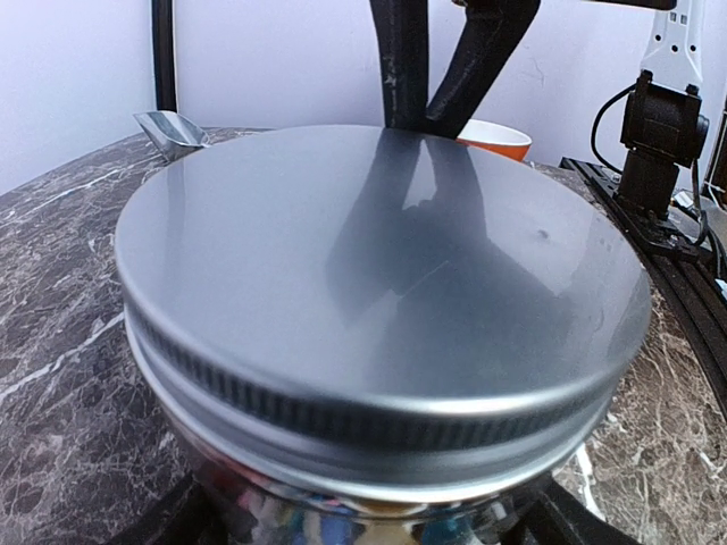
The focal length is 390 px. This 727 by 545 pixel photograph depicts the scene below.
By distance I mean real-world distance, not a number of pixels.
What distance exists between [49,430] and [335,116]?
597 mm

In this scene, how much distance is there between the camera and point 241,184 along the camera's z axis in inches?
2.31

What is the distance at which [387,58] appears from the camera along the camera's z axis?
0.285ft

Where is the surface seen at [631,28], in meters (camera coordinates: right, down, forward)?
(0.414, -0.366, 0.397)

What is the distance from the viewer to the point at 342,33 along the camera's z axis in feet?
1.748

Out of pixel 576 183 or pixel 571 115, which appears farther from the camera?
pixel 571 115

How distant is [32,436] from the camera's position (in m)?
0.115

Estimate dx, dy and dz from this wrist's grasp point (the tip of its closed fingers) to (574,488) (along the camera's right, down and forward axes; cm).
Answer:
(7.9, 2.5, 2.1)

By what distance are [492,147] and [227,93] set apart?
526mm

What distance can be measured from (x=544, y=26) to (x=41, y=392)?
67.0 cm

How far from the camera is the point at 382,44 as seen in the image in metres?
0.087

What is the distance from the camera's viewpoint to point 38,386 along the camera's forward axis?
0.451 ft

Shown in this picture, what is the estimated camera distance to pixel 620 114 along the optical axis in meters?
0.472

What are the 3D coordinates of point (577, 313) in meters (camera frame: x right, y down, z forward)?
(0.024, 0.004, 0.037)

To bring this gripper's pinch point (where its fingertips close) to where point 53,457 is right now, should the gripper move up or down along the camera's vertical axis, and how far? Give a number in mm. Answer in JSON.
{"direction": "down", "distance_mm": 18}

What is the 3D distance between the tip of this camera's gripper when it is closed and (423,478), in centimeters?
6.8

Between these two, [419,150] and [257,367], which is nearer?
[257,367]

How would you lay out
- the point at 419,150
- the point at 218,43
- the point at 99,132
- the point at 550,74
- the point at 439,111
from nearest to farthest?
the point at 419,150 < the point at 439,111 < the point at 550,74 < the point at 99,132 < the point at 218,43

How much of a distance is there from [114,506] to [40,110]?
56.9 centimetres

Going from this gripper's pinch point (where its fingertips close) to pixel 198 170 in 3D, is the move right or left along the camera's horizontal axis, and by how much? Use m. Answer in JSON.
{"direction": "left", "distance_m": 0.030}

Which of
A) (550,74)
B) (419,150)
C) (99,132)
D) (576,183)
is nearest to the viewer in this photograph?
(419,150)

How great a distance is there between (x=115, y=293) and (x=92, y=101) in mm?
500

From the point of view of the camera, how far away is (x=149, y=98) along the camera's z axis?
0.622 metres

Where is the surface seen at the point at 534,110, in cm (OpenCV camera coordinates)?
(27.5, -24.9, 51.5)

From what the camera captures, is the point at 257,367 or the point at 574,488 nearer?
the point at 257,367

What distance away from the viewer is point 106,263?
0.752 ft

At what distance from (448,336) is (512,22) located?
115mm
